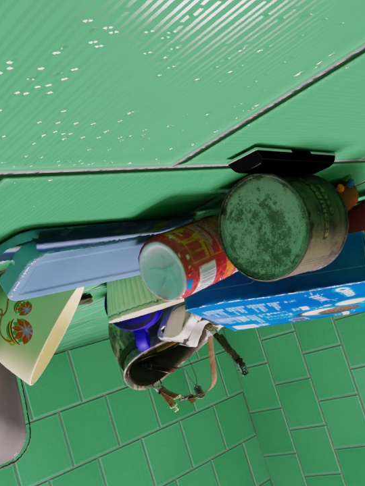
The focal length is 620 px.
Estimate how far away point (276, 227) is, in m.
0.50
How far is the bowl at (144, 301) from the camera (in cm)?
84.8
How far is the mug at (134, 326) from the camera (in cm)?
94.4
